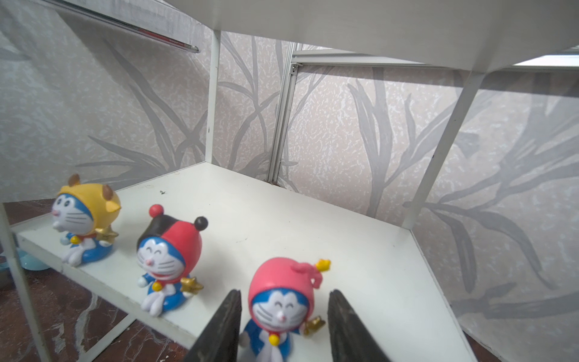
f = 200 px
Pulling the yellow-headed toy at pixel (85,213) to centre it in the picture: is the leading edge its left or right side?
Right
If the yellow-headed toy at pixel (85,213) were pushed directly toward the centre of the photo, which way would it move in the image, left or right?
Right
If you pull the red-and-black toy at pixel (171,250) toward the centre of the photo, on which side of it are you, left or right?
Right
